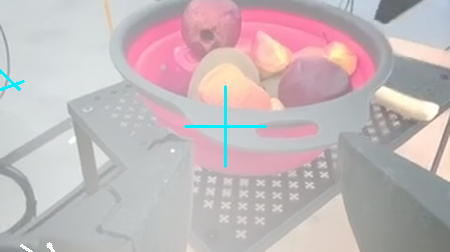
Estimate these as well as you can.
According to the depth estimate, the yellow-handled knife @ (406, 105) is 36cm from the camera.
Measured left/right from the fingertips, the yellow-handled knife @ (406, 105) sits 14cm right.
